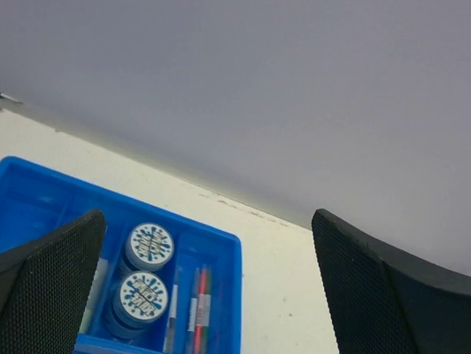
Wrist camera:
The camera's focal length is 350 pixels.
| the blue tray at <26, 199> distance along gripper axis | 21.8 cm. |
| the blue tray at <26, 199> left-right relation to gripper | Left. |
